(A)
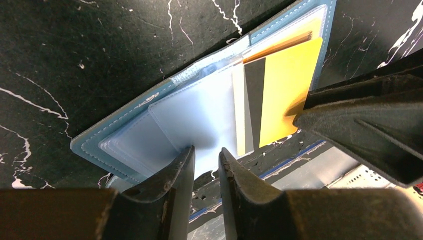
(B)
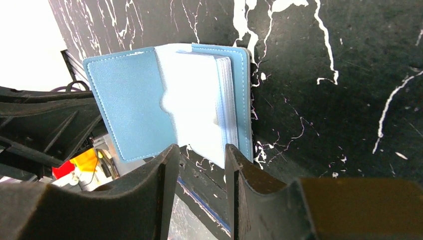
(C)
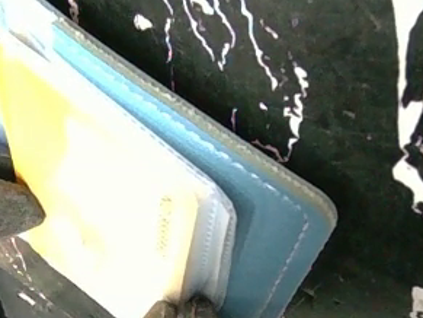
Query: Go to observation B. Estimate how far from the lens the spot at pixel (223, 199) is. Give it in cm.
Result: 25.5 cm
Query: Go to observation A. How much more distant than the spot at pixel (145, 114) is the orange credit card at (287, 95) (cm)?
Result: 3.2 cm
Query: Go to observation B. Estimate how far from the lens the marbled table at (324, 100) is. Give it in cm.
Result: 11.3 cm
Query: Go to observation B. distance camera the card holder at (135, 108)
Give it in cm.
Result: 20.0 cm
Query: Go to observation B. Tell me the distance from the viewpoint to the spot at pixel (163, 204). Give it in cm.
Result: 9.9 cm
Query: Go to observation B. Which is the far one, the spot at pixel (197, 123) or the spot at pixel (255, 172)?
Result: The spot at pixel (197, 123)
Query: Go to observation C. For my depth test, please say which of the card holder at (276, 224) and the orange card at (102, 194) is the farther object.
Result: The orange card
